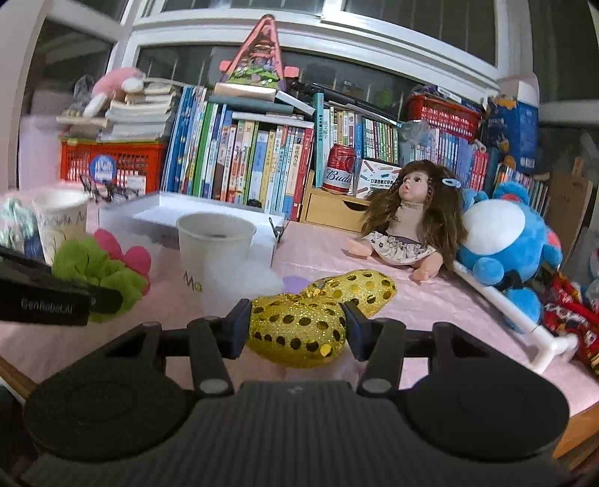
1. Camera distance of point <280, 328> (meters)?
0.123 m.
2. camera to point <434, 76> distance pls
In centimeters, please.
I'd say 71.2 cm.
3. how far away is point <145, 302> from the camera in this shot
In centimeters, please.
It's 25.1 cm away.
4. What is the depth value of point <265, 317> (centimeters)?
The depth is 12.9 cm.
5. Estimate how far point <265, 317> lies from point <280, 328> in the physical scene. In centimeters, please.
About 1.0 cm.
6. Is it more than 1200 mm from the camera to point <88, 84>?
No.
